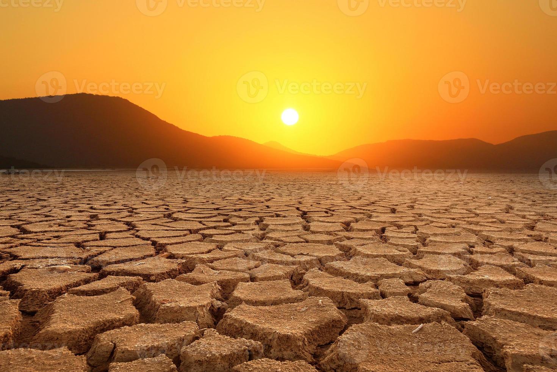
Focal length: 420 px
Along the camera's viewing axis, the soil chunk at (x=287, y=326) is 81.9 centimetres out.
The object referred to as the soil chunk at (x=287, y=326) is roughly 25.0 centimetres long.
